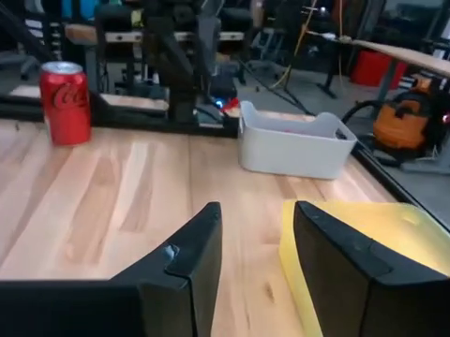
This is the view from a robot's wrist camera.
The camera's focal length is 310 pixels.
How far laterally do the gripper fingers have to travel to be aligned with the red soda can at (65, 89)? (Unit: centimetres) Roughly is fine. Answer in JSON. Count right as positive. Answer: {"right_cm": -26}
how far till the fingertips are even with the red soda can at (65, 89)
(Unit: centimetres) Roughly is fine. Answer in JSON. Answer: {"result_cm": 35}
